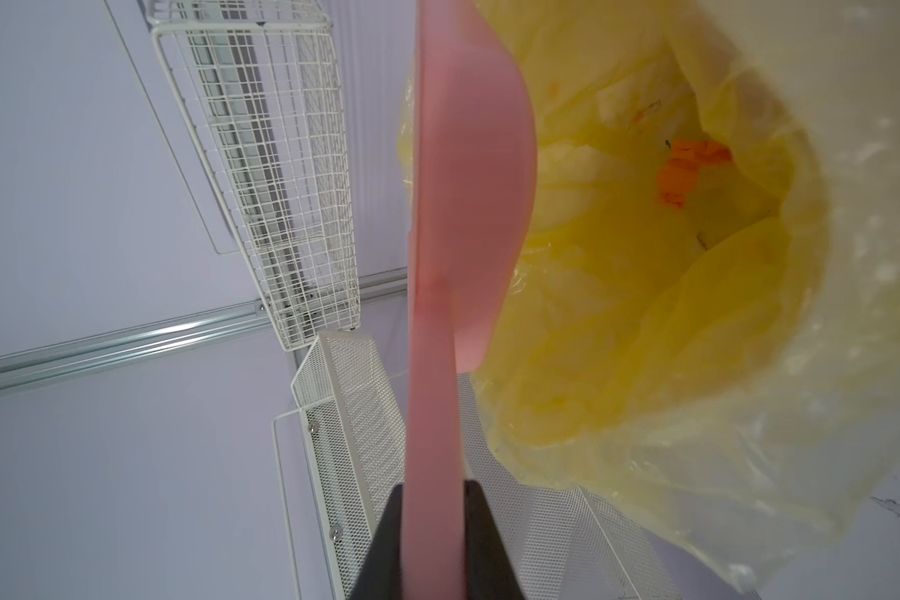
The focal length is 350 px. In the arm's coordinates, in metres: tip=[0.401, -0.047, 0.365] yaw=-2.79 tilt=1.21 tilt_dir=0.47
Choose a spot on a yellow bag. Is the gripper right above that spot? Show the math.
Yellow bag: pixel (707, 375)
Spot straight below the gripper: (627, 427)
Gap right in the image ≈ 0.010 m
Gap up in the image ≈ 0.026 m
Image right, in the arm's axes = (cos(yaw), sin(yaw)) = (cos(-2.79), sin(-2.79)) = (-0.939, -0.344)
Image up, in the arm's axes = (-sin(yaw), cos(yaw)) = (0.344, -0.939)
Move = gap right × image right + gap up × image up = 0.010 × (-0.939, -0.344) + 0.026 × (0.344, -0.939) = (0.000, -0.028) m
Goal = tip + move = (0.401, -0.047) + (0.000, -0.028) = (0.401, -0.075) m
Length of the move = √(0.000² + (-0.028)²) = 0.028 m
Lined up (within 0.02 m)? 0.028 ≥ 0.02, so no
